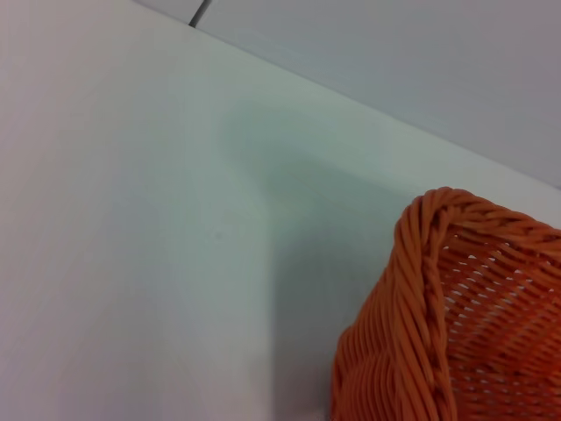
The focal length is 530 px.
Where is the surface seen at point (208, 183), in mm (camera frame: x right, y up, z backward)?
(-36, 16, -287)

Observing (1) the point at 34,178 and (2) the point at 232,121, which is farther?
(2) the point at 232,121

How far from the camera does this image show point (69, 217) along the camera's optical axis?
23.4 centimetres

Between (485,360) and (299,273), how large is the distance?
11.9cm

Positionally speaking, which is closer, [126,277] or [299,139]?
[126,277]

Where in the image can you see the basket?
(437,325)

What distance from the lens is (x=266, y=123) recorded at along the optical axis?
1.109 ft

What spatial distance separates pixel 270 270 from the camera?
0.28 metres

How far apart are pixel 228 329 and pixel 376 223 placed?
14.1 cm

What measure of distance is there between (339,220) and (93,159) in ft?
0.49

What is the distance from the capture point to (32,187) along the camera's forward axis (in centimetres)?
23.1

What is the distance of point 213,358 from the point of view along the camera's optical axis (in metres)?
0.24

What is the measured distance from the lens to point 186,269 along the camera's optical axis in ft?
0.83

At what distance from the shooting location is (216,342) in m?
0.24

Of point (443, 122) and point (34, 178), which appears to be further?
point (443, 122)

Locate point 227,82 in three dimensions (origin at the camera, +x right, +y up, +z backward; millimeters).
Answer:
(-30, 82, -336)

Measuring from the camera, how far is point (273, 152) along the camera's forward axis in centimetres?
32.8

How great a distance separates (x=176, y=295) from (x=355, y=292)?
11.1 centimetres
